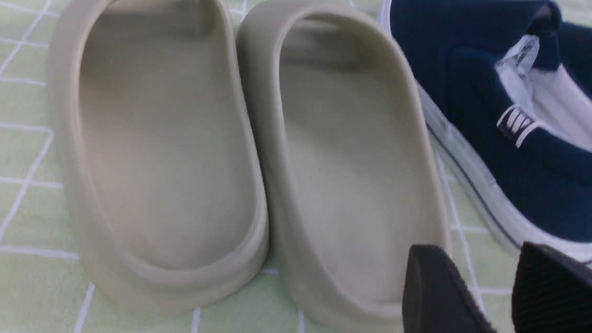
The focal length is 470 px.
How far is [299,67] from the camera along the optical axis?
324 millimetres

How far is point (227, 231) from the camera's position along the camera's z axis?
217 mm

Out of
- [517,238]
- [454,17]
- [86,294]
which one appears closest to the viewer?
[86,294]

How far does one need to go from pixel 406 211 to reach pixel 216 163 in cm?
10.2

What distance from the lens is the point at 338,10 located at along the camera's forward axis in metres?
0.254

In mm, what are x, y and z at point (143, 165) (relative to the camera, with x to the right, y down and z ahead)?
(-78, 0, 241)

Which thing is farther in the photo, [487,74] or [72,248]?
[487,74]

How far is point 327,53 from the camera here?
315 millimetres

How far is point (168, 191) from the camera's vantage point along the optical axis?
23.2 centimetres

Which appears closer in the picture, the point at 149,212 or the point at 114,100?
the point at 149,212

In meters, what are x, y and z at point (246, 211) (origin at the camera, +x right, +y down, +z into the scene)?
(-0.023, 0.021, 0.220)

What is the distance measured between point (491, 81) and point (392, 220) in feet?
0.352

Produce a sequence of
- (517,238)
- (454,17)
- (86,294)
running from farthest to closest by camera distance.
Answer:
(454,17) → (517,238) → (86,294)

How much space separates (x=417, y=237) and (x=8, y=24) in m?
0.305

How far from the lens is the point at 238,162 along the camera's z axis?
238 mm

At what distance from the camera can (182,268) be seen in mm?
203

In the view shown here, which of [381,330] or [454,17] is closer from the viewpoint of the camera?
[381,330]

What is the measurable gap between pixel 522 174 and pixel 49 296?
23.9cm

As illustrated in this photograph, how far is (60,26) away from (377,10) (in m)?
0.276

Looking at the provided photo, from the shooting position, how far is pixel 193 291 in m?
0.195

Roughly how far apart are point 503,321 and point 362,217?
0.086 m

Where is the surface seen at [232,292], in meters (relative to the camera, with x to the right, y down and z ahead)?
(-0.029, 0.057, 0.213)

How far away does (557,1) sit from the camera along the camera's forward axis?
1.750 feet
